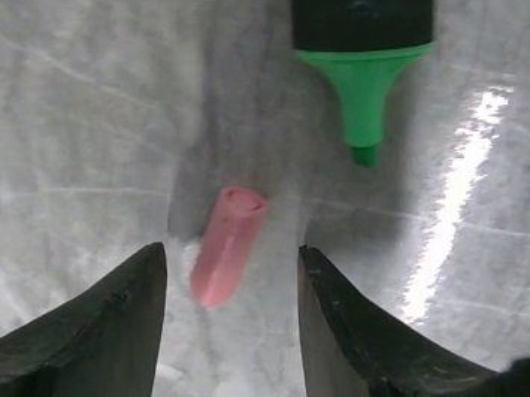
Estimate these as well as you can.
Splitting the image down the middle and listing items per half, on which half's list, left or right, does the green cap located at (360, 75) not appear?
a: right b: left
b
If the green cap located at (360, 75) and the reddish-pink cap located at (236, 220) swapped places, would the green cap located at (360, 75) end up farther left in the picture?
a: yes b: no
a
